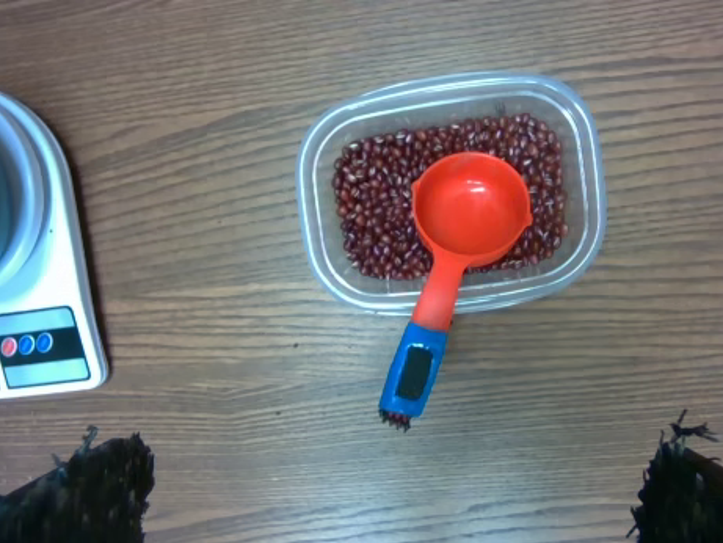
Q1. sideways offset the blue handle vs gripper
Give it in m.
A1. right: 0.004 metres

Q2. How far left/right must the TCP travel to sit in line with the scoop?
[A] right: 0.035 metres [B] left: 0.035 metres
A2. A

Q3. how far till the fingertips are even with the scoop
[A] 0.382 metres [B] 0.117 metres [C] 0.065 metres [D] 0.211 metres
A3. D

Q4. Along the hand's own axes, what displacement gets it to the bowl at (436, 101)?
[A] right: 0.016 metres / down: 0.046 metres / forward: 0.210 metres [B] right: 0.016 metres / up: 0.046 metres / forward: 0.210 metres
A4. B

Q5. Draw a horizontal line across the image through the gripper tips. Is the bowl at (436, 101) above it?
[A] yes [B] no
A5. A

